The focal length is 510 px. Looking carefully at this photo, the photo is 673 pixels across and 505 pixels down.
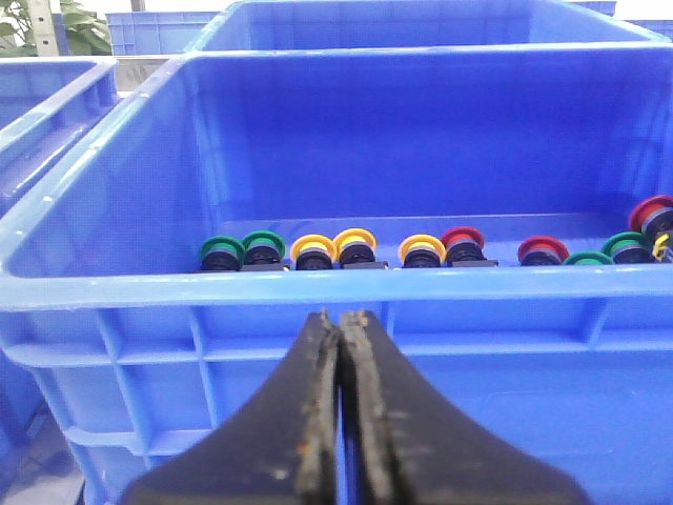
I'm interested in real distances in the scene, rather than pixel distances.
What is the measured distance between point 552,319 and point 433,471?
138 millimetres

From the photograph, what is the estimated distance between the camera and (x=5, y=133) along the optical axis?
0.279 meters

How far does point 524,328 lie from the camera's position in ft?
0.588

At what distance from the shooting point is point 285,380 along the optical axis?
0.081 meters

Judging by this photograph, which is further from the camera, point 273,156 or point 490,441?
point 273,156

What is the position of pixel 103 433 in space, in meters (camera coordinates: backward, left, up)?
(-0.205, 0.092, -0.081)

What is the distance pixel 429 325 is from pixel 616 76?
1.198ft

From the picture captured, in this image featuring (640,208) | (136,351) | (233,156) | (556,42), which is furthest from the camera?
(556,42)

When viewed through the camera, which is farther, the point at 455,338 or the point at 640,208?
the point at 640,208

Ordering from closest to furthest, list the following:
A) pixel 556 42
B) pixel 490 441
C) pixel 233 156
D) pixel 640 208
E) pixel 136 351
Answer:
pixel 490 441 → pixel 136 351 → pixel 640 208 → pixel 233 156 → pixel 556 42

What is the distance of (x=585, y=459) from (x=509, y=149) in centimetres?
30.3

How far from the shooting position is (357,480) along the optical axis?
80 millimetres

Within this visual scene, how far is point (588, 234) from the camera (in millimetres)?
477

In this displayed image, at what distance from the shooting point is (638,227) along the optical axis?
1.340 feet

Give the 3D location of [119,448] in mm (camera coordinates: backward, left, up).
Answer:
(-211, 88, -89)

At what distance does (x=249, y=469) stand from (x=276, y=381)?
0.027m

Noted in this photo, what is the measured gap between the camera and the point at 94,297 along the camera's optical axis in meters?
0.160

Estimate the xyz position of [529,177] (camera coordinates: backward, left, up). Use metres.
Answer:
(-0.483, -0.179, 0.048)

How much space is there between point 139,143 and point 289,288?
0.631 feet

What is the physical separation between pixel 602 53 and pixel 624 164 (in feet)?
0.362

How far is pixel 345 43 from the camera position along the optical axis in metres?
0.721

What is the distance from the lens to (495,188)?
0.489 meters

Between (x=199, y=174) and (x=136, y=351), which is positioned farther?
(x=199, y=174)
